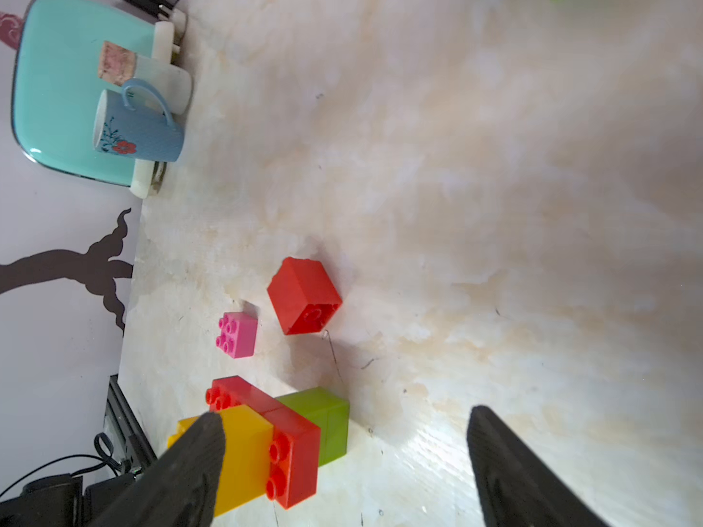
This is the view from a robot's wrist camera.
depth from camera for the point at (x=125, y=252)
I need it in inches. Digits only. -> 26.7
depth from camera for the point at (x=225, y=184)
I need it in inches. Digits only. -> 14.8
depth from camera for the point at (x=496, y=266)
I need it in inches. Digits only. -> 6.2
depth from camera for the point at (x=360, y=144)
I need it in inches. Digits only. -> 8.9
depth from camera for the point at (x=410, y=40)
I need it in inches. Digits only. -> 8.0
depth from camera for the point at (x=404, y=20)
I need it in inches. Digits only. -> 8.2
